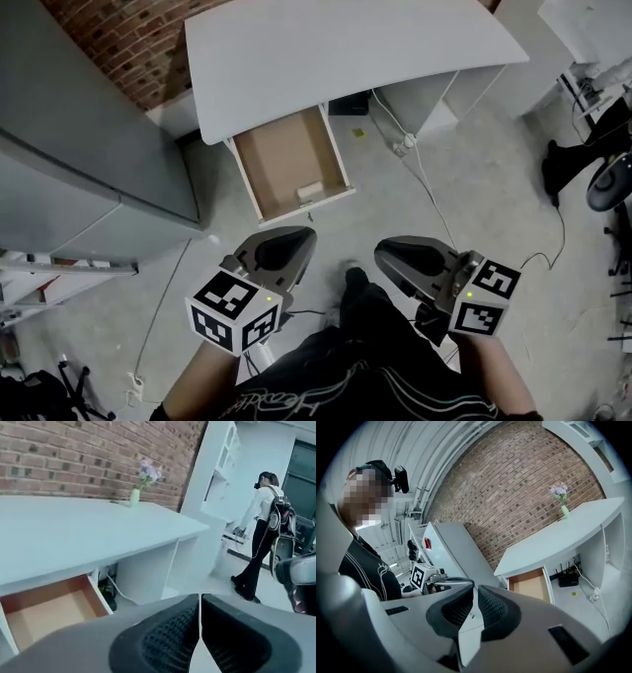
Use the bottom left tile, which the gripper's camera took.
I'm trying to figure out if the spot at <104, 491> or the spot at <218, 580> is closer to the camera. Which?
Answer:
The spot at <104, 491>
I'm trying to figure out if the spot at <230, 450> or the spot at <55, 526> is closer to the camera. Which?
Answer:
The spot at <55, 526>
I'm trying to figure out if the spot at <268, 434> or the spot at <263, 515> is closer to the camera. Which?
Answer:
The spot at <263, 515>
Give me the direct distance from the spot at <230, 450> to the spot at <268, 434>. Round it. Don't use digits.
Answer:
Four feet
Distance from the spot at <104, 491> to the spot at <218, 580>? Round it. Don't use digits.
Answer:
Six feet
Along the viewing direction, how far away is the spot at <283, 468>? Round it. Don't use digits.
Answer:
Seven feet
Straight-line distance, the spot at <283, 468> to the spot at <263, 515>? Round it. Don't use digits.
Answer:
Six feet
